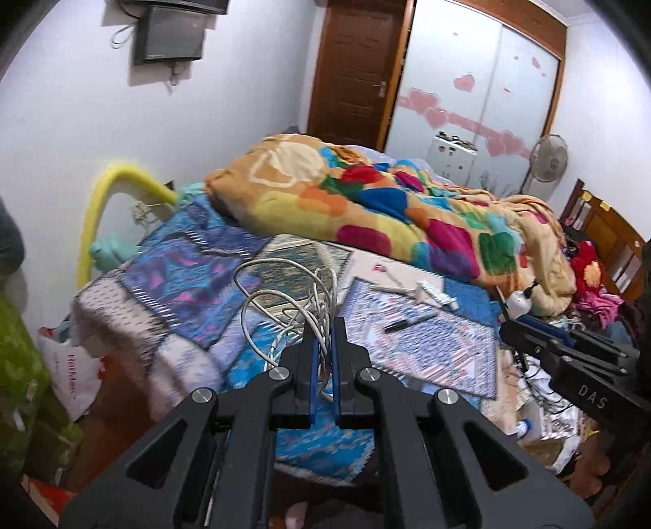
Prompt: Give me the range from the camera to the bright heart-patterned blanket at (x=391, y=204).
1) 47.4 inches
2) 85.6 inches
3) 26.2 inches
Response: 3) 26.2 inches

Prompt: Which is farther out, point (x=296, y=51) or point (x=434, y=283)?
1) point (x=296, y=51)
2) point (x=434, y=283)
Response: 1) point (x=296, y=51)

Prompt: Is the bed at (x=195, y=261) further away from the camera than point (x=481, y=402)?
1) No
2) Yes
Response: 2) Yes

Prompt: Which of point (x=219, y=224) and point (x=283, y=403) is at the greater distance from the camera?
1) point (x=283, y=403)
2) point (x=219, y=224)
Response: 2) point (x=219, y=224)

Prompt: What's the distance from my viewpoint to point (x=300, y=116)?
1) 212.4 inches
2) 101.9 inches
Response: 2) 101.9 inches

Prompt: How far into the scene is point (x=405, y=379), counting from the camera?
1) 13.5 inches
2) 7.5 inches
Response: 1) 13.5 inches

Prompt: What's the 3D distance the bright heart-patterned blanket at (x=391, y=204) to the bed at (x=195, y=261)?
1) 90.8 inches
2) 20.3 inches
3) 43.0 inches
Response: 2) 20.3 inches

